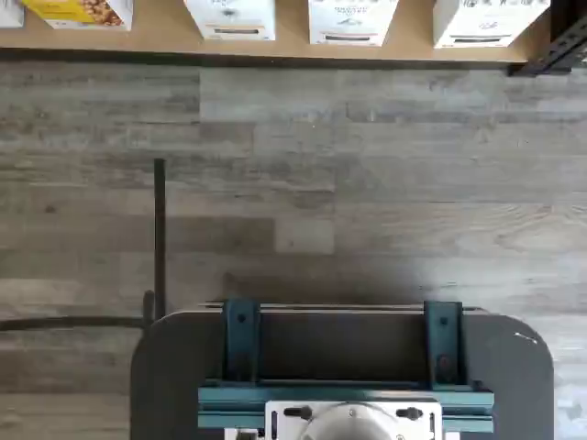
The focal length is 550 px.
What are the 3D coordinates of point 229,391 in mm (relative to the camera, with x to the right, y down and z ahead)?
(-79, 179, 613)

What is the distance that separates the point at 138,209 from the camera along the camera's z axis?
3.276 ft

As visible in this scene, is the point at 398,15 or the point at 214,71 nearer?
the point at 398,15

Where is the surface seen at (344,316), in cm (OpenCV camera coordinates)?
(5.2, 10.4, 66.2)

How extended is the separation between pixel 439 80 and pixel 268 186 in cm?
35.9

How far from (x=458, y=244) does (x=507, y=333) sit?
1.083ft

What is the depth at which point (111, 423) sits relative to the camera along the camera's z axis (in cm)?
99.9

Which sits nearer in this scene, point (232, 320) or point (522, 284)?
point (232, 320)

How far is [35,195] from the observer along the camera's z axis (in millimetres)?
1005

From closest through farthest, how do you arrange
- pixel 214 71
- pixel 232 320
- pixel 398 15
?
pixel 232 320, pixel 398 15, pixel 214 71

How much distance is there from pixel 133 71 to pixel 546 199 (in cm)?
76.9

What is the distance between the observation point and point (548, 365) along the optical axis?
66.3 centimetres

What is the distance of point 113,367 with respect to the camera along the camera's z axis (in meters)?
0.999

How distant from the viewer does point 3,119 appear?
100.7 centimetres

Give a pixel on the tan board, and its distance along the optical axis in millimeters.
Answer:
(165, 38), 928 millimeters

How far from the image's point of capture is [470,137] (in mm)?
983

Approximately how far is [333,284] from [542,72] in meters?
0.516

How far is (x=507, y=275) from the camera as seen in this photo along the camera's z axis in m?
0.976
